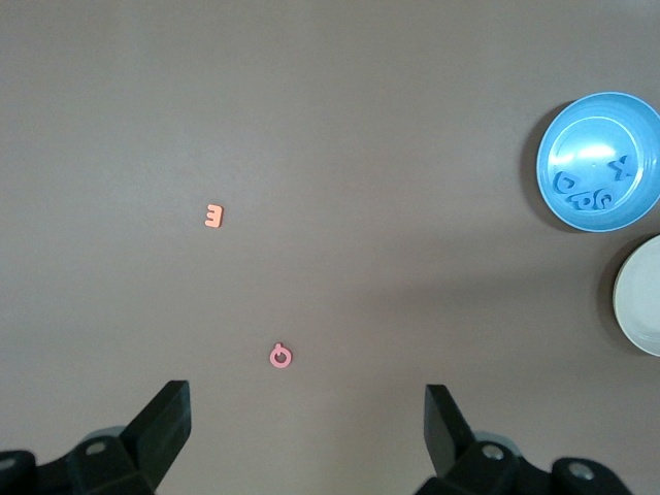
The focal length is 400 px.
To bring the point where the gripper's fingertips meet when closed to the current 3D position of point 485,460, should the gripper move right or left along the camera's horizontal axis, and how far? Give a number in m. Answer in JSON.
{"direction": "right", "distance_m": 0.049}

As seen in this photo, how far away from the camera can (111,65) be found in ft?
1.858

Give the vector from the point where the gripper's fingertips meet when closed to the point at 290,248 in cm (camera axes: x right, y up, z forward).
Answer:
(-5.4, 6.8, 43.9)

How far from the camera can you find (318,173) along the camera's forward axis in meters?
0.591

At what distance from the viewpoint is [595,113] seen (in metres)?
0.579

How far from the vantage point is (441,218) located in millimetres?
602

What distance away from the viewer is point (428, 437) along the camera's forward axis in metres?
0.142

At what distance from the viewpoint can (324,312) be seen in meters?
0.616

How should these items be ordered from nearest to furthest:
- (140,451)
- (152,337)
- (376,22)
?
1. (140,451)
2. (376,22)
3. (152,337)

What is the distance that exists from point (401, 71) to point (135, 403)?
2.134 ft

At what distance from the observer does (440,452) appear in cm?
12.7

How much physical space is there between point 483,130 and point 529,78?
0.099 m

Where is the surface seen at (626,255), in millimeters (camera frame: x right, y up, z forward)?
(456, -5, 615)

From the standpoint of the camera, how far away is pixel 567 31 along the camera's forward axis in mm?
574

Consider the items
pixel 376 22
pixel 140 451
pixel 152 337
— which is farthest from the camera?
pixel 152 337

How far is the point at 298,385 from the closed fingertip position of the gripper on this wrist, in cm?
49.0

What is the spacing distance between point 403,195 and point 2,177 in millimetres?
591

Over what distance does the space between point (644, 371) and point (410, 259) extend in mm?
425

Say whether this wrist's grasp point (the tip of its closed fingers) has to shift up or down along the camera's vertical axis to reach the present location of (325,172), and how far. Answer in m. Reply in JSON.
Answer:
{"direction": "up", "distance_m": 0.179}

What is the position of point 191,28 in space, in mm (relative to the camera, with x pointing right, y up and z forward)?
(-201, 318, 563)

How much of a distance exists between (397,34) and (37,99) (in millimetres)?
525

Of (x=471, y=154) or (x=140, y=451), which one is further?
(x=471, y=154)

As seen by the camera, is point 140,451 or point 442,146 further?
point 442,146

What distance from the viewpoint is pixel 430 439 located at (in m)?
0.141

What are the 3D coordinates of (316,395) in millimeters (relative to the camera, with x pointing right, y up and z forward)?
(-27, -227, 632)

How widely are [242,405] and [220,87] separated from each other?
1.592 feet
